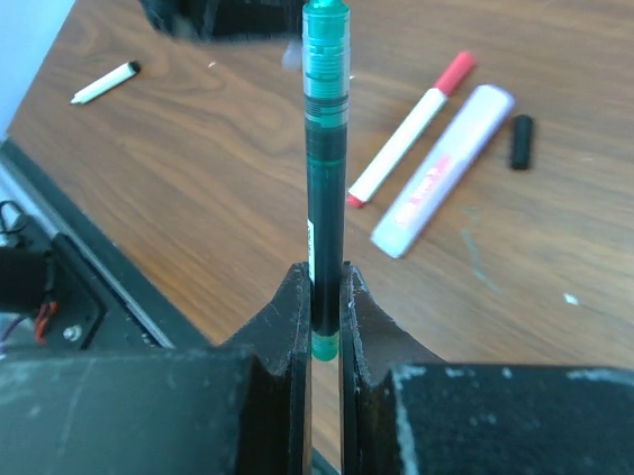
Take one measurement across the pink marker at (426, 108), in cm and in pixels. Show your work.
Physical span ≈ 12.4 cm
Opposite edges: (351, 205), (470, 53)
Span in pixels = √((470 - 351)² + (205 - 53)²) = 193 px
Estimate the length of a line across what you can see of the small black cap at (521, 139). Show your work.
Physical span ≈ 3.2 cm
Opposite edges: (519, 170), (524, 115)
Span in pixels = √((524 - 519)² + (170 - 115)²) = 55 px
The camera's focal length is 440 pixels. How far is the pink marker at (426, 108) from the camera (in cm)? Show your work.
Distance from the camera = focal length × physical span / span in pixels = 440 × 12.4 / 193 = 28.3 cm
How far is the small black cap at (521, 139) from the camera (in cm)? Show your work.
Distance from the camera = focal length × physical span / span in pixels = 440 × 3.2 / 55 = 25.6 cm
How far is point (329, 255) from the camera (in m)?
0.118
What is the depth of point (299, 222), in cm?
32.5
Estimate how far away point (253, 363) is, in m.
0.040
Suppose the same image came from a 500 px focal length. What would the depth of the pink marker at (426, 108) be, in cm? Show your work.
Distance from the camera = focal length × physical span / span in pixels = 500 × 12.4 / 193 = 32.1 cm
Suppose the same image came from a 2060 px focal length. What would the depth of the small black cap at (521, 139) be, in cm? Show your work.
Distance from the camera = focal length × physical span / span in pixels = 2060 × 3.2 / 55 = 119.9 cm
